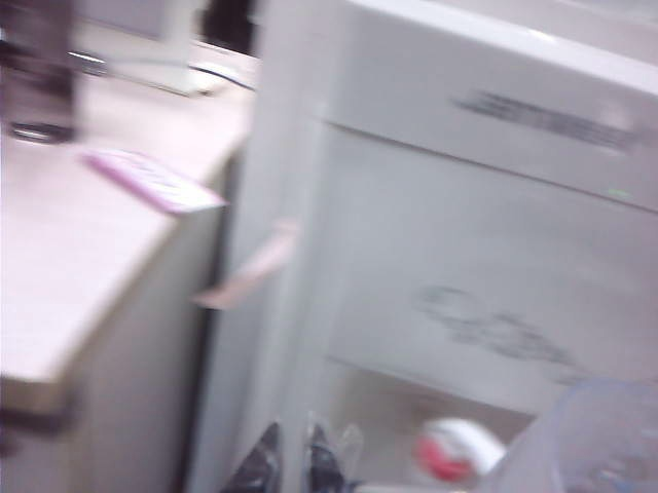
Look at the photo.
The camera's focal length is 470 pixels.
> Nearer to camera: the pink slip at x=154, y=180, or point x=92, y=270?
point x=92, y=270
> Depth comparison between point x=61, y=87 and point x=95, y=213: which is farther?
point x=61, y=87
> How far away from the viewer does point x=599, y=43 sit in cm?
around 23.1 cm
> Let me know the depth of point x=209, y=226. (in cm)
around 48.0 cm
